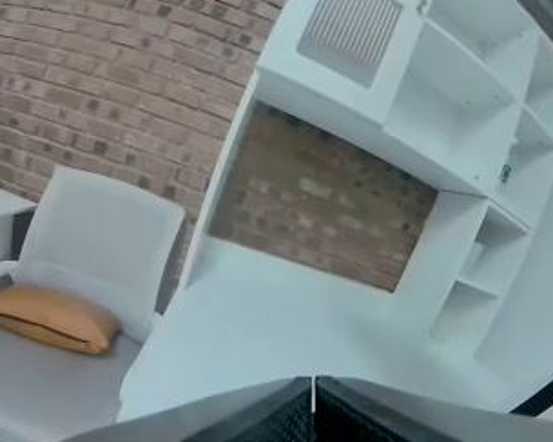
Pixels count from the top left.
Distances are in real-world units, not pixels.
Input: dist pixel (524, 319) to pixel (285, 363)?
Output: 93.1cm
Input: Determine the distance from pixel (336, 153) to the white desk at (278, 332).
Output: 59.9cm
